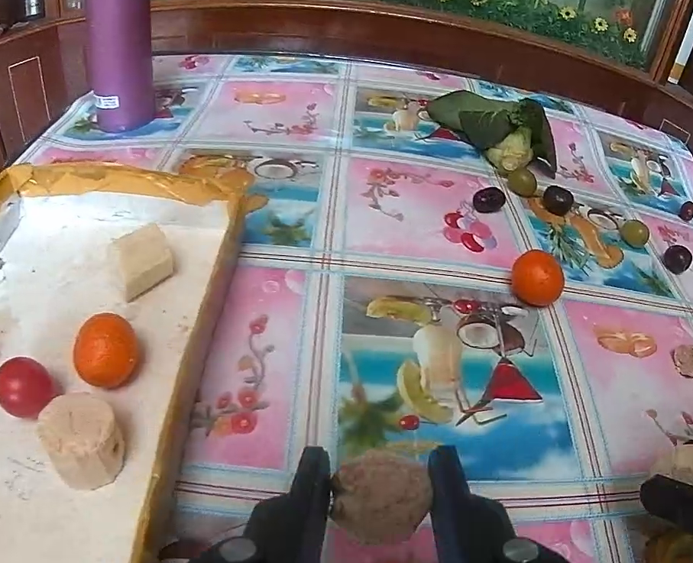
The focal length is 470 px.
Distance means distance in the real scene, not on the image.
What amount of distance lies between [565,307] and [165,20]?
126.1 centimetres

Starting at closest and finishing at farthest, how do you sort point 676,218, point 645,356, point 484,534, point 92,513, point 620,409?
point 484,534
point 92,513
point 620,409
point 645,356
point 676,218

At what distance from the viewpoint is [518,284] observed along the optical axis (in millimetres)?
275

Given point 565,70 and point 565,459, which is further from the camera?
point 565,70

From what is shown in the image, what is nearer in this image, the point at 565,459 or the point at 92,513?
the point at 92,513

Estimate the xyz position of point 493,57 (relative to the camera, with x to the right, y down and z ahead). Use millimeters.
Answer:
(386, -624, 1140)

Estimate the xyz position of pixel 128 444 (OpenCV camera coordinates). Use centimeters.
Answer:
(-10.0, 7.1, 18.7)

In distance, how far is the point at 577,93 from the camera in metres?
1.185

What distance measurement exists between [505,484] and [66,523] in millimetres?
200

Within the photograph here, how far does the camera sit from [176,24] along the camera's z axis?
1092 millimetres

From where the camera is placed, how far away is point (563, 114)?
1.654 feet

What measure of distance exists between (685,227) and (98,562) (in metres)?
0.565

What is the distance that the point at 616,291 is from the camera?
0.306m

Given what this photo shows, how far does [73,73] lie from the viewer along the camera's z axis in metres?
1.148

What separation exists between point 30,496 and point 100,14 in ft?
1.261

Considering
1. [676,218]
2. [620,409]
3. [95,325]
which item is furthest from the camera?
[676,218]

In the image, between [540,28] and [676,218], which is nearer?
[676,218]

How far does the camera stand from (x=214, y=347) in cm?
23.5

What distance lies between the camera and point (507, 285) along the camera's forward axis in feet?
0.959

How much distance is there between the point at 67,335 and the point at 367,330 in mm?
169

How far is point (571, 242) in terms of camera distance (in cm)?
34.3

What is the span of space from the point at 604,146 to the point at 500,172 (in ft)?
0.614

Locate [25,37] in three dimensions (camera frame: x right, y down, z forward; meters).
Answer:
(-0.918, -0.728, 0.978)
